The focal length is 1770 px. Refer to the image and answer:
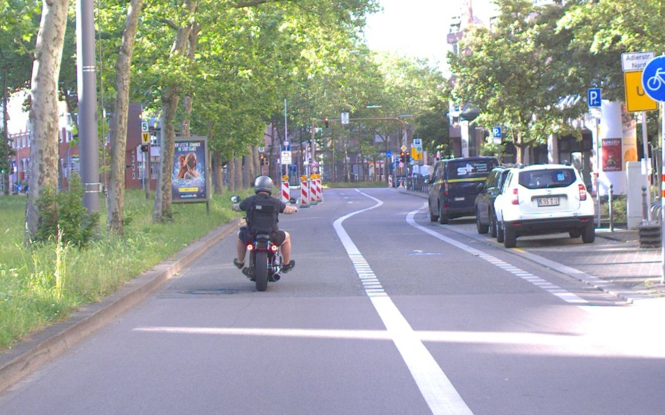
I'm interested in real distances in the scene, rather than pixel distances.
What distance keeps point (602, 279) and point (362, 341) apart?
9.83 meters

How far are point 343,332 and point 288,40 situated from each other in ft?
160

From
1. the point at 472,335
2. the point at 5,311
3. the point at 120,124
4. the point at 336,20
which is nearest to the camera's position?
the point at 5,311

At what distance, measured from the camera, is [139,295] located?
72.4ft

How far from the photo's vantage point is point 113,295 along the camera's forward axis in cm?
2090

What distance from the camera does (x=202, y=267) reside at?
102 ft

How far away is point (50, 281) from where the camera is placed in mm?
18700

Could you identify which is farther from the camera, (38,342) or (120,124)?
(120,124)

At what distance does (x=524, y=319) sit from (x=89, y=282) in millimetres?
4925

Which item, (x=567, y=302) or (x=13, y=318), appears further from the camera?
(x=567, y=302)

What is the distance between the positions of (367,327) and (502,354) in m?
3.20

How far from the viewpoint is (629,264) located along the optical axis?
29.7 meters

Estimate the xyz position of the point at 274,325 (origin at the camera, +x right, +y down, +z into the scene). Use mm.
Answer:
(-628, 1266, 19070)

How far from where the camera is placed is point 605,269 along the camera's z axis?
93.7 feet

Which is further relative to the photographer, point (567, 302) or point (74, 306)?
point (567, 302)

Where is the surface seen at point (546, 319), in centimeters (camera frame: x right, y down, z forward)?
(237, 123, 1967)

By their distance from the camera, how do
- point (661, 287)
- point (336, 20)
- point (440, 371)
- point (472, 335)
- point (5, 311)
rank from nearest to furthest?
1. point (440, 371)
2. point (5, 311)
3. point (472, 335)
4. point (661, 287)
5. point (336, 20)

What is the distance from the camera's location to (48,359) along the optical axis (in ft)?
47.3

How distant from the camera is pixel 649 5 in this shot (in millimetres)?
36064

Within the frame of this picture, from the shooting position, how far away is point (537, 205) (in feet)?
115

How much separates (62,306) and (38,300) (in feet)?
2.44

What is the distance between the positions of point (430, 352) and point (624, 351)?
1.73 metres

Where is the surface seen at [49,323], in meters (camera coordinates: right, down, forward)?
(-2.61, 1.07, 16.39)
